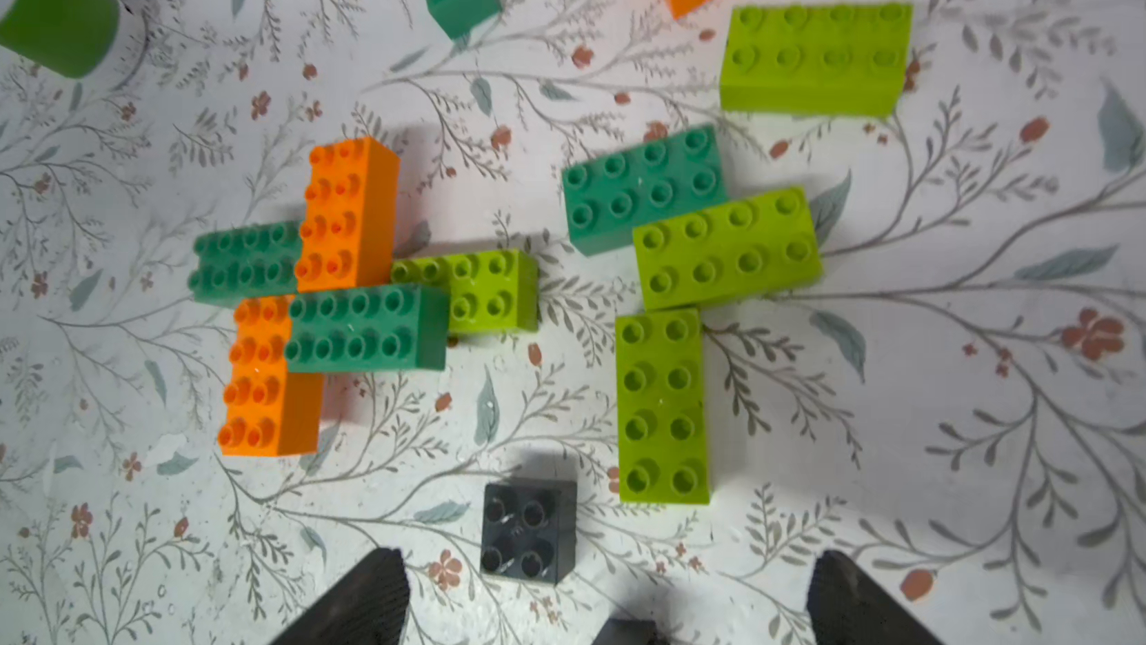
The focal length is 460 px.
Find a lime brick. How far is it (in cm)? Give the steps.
Pixel: (809, 58)
Opposite edges: (725, 54), (907, 60)
Size in the image = √((907 − 725)² + (60 − 54)²) = 182 px
Real size ≈ 6.3 cm
Distance from the camera = focal length × real size / size in the image = 460 × 6.3 / 182 = 15.9 cm
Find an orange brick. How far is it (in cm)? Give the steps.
Pixel: (354, 167)
Opposite edges: (341, 288), (353, 140)
Size in the image = √((353 − 341)² + (288 − 140)²) = 148 px
Real size ≈ 6.1 cm
Distance from the camera = focal length × real size / size in the image = 460 × 6.1 / 148 = 19.0 cm
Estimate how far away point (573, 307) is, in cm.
20.5
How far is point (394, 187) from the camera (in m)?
0.22
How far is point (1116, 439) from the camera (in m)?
0.14
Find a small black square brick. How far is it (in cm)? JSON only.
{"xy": [528, 527], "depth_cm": 16.9}
